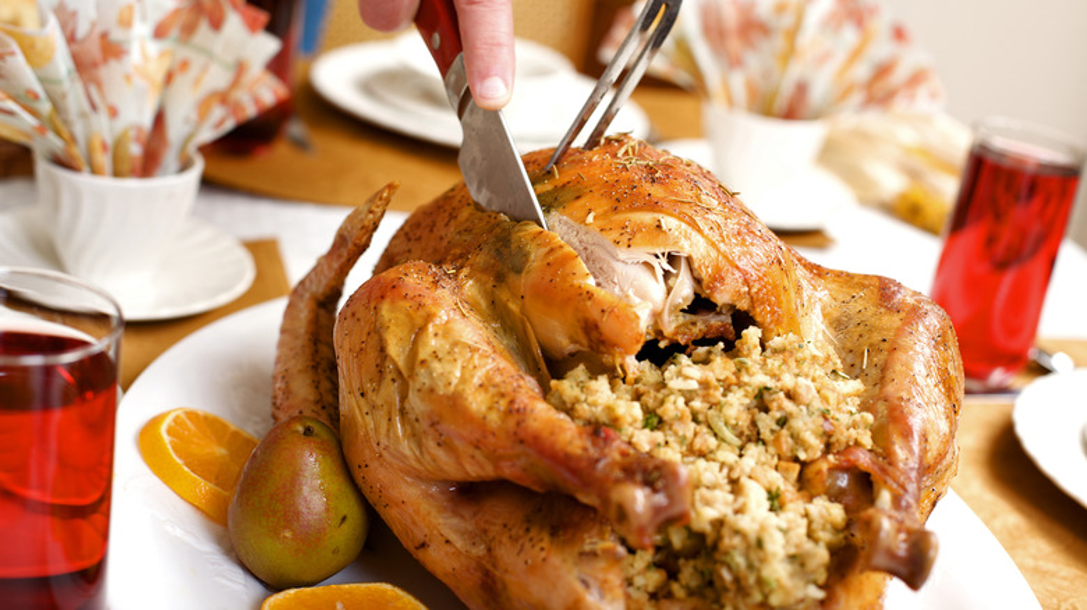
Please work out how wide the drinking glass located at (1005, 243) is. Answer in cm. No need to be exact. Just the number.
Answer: 7
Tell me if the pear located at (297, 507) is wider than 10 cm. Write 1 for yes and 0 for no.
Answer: 0
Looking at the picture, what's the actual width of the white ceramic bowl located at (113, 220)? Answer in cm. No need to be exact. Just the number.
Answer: 8
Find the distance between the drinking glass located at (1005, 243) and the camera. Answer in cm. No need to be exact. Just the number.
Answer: 89
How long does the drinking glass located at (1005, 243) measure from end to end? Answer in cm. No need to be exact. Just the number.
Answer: 16
